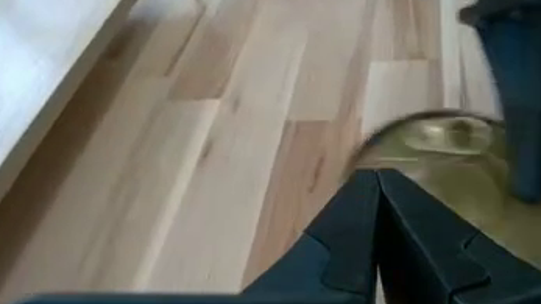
How much further away from here is pixel (242, 7) than the tin near (445, 137)? (Unit: centimeters) No need to be exact.
About 13 centimeters.

How much further away from here is pixel (78, 100) than pixel (449, 60)? (Unit: centimeters) No need to be exact.
About 6 centimeters.

How much further away from here is pixel (69, 166) than pixel (36, 279)? (Unit: centimeters) No need to be exact.
About 5 centimeters.

Looking at this photo, what's the depth of pixel (63, 240)? (Unit: centimeters) No need to be exact.
Somewhere near 27 centimeters.

Is it more than 21 centimeters from the camera to pixel (248, 176)? True or false?
True

How far is the tin near (445, 137) away from pixel (248, 176)? (Unit: centimeters) No need to be exact.
Estimated: 10 centimeters.

Could you tell me how far apart pixel (242, 7) and pixel (63, 240) really are? (Unit: centimeters) No need to be exact.
They're about 20 centimeters apart.

